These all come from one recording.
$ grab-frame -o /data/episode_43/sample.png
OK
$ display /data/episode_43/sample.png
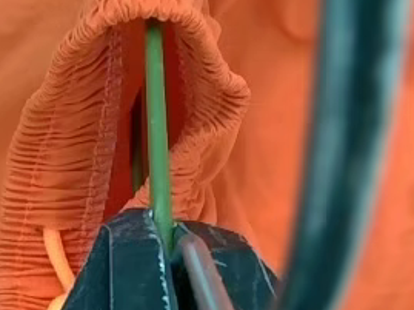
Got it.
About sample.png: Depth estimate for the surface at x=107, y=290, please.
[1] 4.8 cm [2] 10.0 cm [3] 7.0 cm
3

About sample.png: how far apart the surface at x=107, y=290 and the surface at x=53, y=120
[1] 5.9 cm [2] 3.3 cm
1

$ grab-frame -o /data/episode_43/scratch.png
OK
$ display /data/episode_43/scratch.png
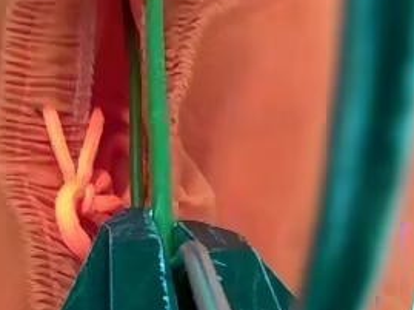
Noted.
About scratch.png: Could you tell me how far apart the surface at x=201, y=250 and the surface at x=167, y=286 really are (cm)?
0.9 cm.

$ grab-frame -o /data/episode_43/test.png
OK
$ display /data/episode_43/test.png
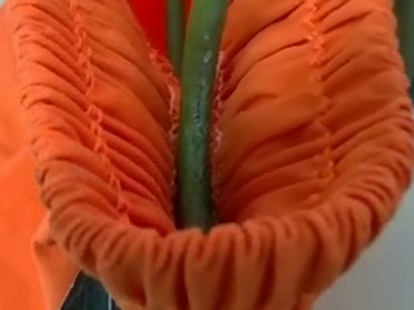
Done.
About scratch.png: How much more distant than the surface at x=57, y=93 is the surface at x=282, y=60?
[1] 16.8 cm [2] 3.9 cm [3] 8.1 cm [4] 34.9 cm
3

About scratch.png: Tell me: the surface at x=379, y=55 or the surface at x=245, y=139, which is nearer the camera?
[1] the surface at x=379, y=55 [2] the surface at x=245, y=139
1

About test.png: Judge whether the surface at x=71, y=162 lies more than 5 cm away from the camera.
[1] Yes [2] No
1

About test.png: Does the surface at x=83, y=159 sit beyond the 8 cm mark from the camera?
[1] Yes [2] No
2

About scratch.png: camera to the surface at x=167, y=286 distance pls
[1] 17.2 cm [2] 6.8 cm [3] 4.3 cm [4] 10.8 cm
2

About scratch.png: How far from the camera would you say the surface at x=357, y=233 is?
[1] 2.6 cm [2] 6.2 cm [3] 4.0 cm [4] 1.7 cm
2

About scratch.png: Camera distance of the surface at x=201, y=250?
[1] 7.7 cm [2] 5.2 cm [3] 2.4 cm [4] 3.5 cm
1

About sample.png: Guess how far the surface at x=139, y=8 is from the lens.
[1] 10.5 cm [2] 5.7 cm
1

